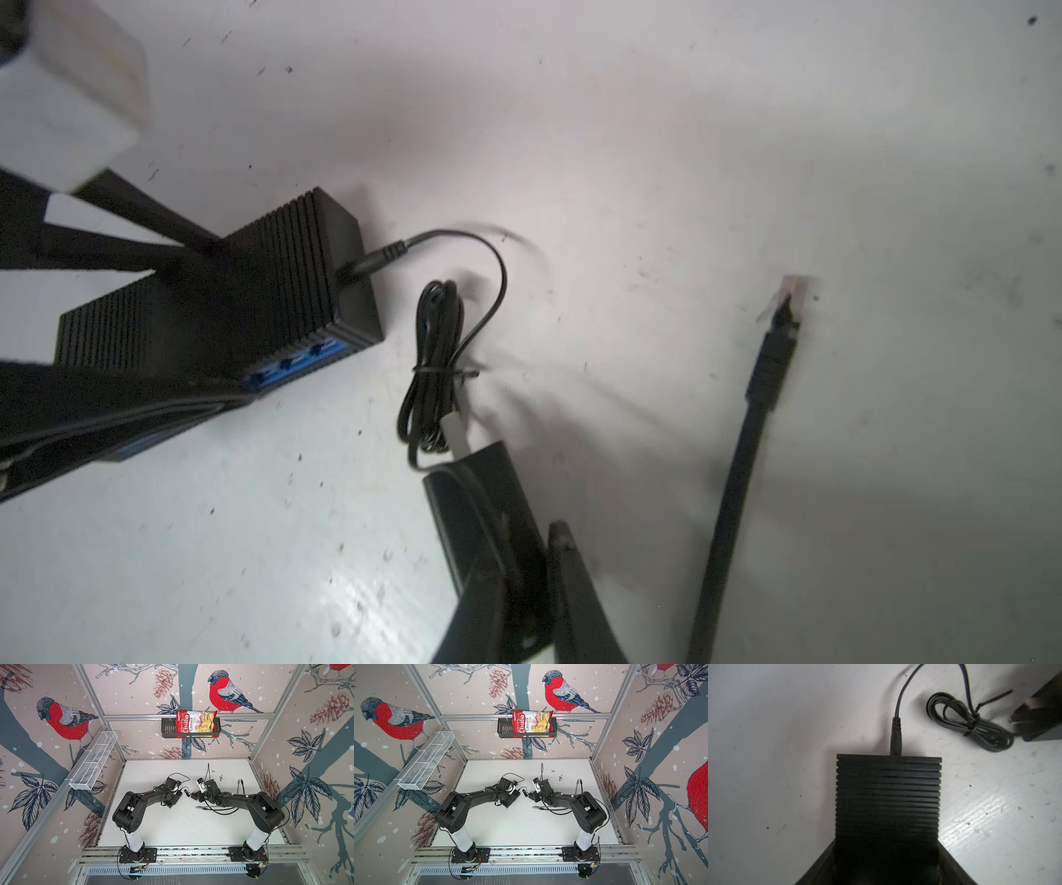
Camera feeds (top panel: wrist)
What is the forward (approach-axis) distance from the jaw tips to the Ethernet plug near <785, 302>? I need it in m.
0.054 m from the fingertips.
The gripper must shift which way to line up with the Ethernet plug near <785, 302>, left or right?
My answer: right.
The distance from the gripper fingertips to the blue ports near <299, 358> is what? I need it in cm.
The blue ports near <299, 358> is 12.1 cm away.
